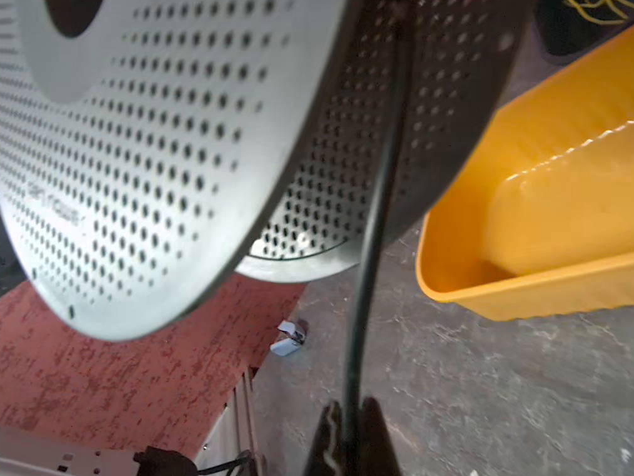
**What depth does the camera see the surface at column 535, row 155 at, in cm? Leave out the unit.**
35.8

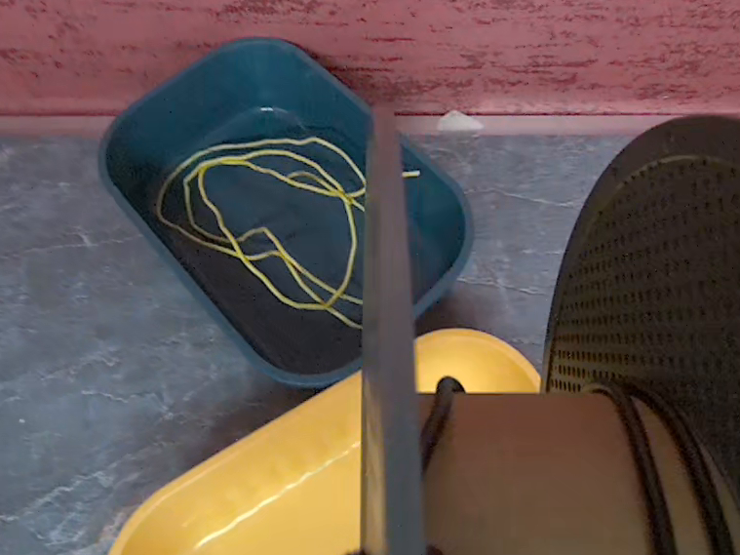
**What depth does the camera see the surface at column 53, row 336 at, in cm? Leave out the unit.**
45.5

